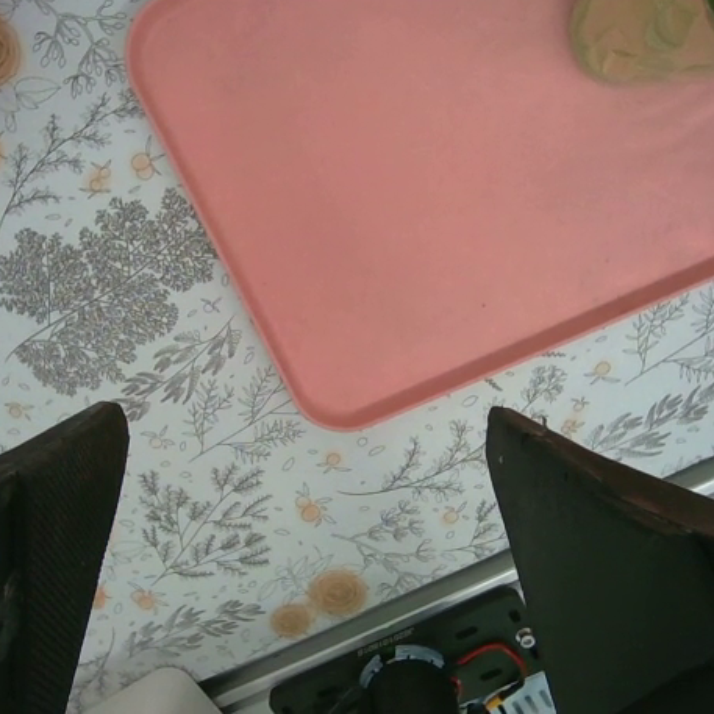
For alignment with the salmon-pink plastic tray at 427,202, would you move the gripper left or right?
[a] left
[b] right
b
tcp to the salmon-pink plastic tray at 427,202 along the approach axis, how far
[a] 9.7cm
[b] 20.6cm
b
